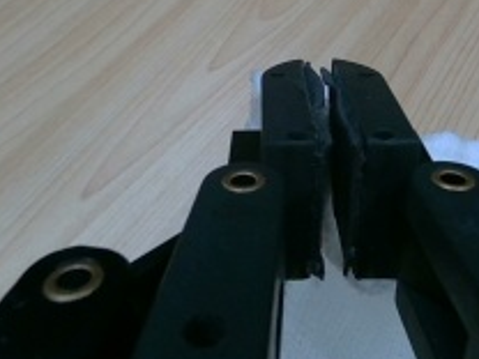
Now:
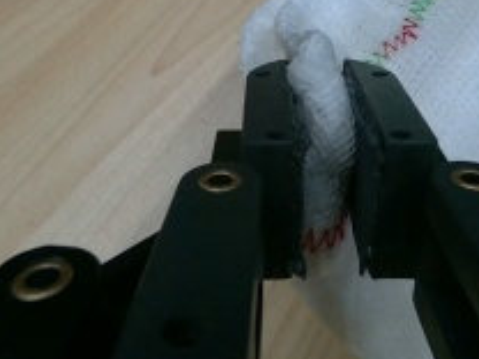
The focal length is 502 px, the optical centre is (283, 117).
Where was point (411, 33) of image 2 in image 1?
hidden
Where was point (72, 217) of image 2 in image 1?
out of view
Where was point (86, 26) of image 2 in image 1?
[25, 150]
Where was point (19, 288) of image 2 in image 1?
on the gripper
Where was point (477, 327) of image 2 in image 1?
on the gripper
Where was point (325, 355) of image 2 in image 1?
out of view
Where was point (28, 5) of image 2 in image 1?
out of view
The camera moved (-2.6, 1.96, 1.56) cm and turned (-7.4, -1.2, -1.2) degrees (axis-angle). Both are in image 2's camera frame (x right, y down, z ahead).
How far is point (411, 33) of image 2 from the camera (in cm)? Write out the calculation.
In image 1: hidden, so can't triangulate
Estimated depth ≈ 11.2 cm
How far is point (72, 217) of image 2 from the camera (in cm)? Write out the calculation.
In image 1: out of view, so can't triangulate
Estimated depth ≈ 15.5 cm
